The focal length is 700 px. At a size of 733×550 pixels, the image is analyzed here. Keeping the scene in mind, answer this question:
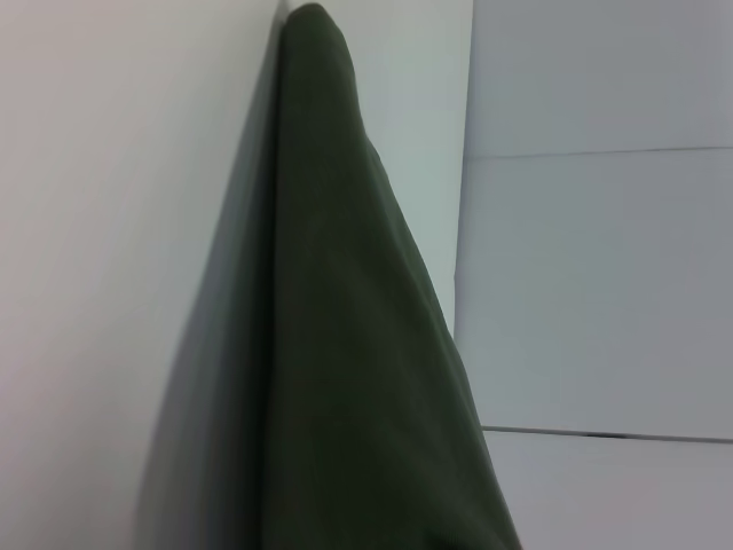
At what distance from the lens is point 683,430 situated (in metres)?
0.781

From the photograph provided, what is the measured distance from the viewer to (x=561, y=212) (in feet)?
2.970

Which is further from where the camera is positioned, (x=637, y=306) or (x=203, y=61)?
(x=637, y=306)

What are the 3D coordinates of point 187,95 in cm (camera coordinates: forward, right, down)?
(19.4, -4.7, -5.1)

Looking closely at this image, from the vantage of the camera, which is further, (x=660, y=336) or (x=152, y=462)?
(x=660, y=336)

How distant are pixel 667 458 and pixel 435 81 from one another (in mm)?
480

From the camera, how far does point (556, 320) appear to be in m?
0.856

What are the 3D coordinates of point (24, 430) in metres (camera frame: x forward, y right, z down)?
(0.133, -0.063, 0.028)

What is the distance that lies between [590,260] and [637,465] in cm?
25.0

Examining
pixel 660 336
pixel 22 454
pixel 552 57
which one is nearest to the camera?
pixel 22 454

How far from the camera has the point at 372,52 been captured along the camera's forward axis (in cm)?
42.3

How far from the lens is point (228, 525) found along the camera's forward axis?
0.716 feet

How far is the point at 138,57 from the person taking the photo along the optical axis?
0.169 metres

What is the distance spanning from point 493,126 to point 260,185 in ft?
2.577

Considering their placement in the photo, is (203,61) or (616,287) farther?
(616,287)

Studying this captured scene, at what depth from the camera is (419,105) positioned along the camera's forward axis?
1.979 feet

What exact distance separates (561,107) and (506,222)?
0.614ft

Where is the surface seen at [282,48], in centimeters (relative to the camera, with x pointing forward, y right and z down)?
(26.5, -2.9, -8.7)

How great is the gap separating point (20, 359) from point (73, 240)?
0.091 feet

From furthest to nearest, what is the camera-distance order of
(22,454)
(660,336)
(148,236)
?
(660,336) > (148,236) > (22,454)

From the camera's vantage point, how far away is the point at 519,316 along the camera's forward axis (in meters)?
0.867

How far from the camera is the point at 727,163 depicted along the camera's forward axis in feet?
2.889

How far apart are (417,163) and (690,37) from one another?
1.935 feet
